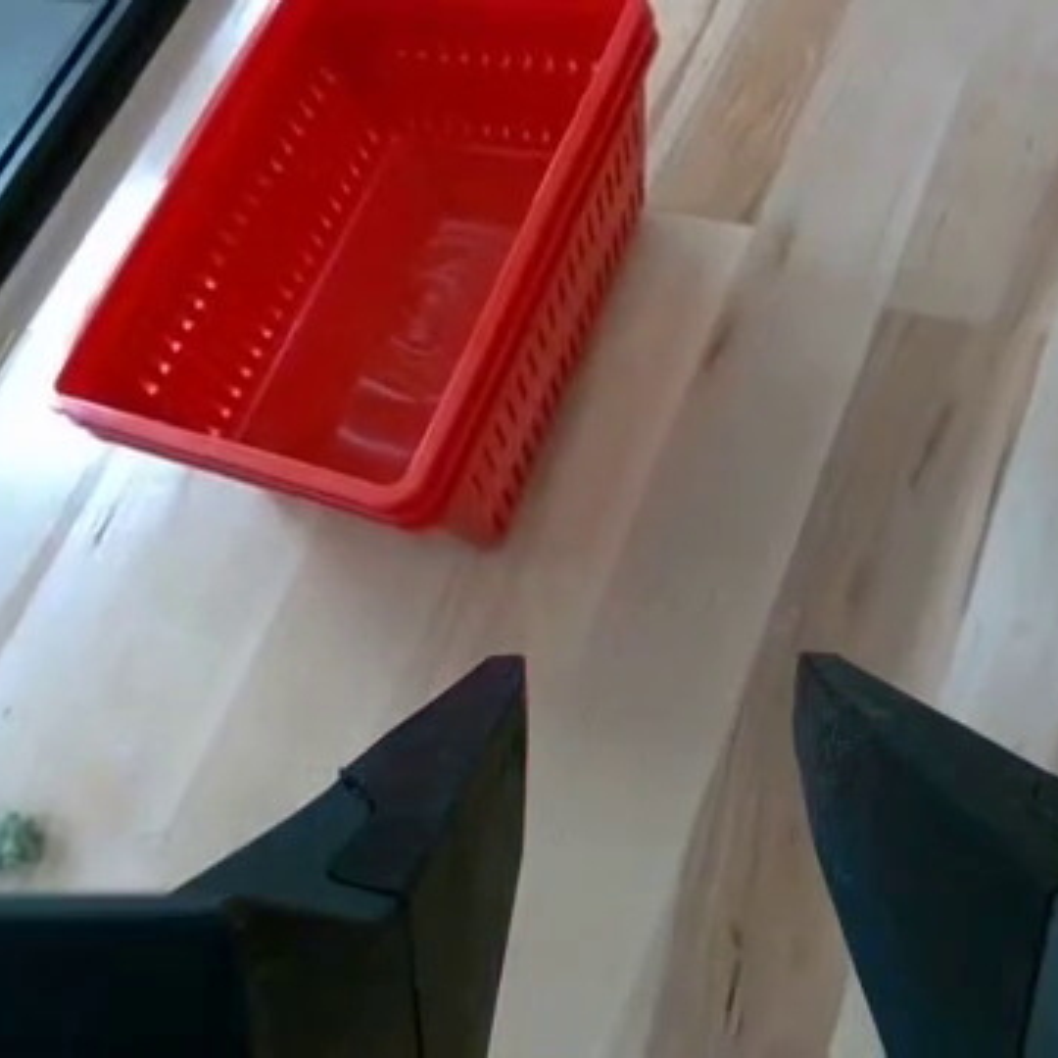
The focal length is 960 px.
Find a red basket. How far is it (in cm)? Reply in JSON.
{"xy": [348, 312], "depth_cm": 29.8}
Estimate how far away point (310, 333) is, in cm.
29.6
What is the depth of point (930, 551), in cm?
24.0
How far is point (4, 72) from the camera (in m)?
1.98
